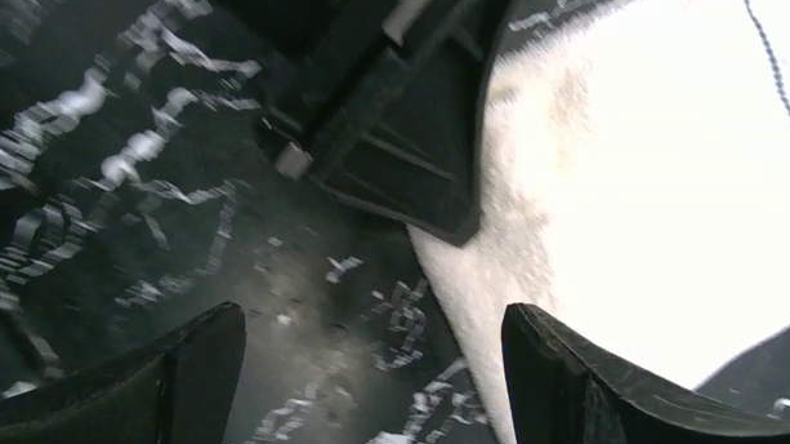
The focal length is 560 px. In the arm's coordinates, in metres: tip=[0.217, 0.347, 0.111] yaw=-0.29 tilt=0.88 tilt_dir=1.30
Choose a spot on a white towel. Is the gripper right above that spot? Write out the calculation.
White towel: pixel (714, 159)
Where the gripper would land: (383, 289)
Offset right in the picture ≈ 0.137 m
Offset up in the picture ≈ 0.054 m
Picture right, in the arm's axes = (cos(yaw), sin(yaw)) = (cos(-0.29), sin(-0.29)) = (0.958, -0.286)
Picture up, in the arm's axes = (-sin(yaw), cos(yaw)) = (0.286, 0.958)
Move = offset right * picture right + offset up * picture up = 0.137 * (0.958, -0.286) + 0.054 * (0.286, 0.958) = (0.147, 0.013) m
Goal = tip + move = (0.217, 0.347) + (0.147, 0.013) = (0.364, 0.360) m
Distance to move = sqrt(0.147^2 + 0.013^2) = 0.148 m
Lined up (within 0.02 m)? 0.148 >= 0.02, so no
